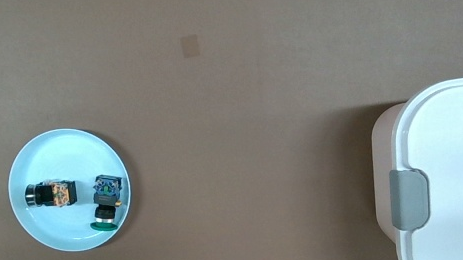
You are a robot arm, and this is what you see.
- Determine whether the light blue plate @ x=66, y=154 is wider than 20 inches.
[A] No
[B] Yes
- [A]
